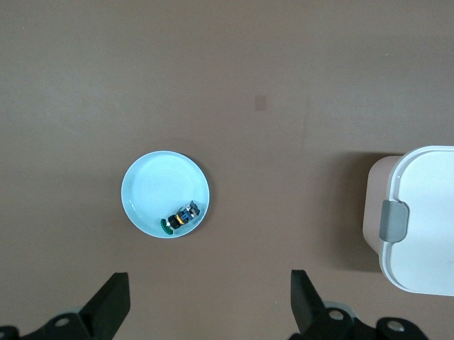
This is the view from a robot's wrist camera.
The real-world width of the plate is close to 18 centimetres.
The camera is separated from the switch by 55 centimetres.
The straight-line distance between the switch located at x=181, y=219 and the plate located at x=152, y=184 is 10 centimetres.
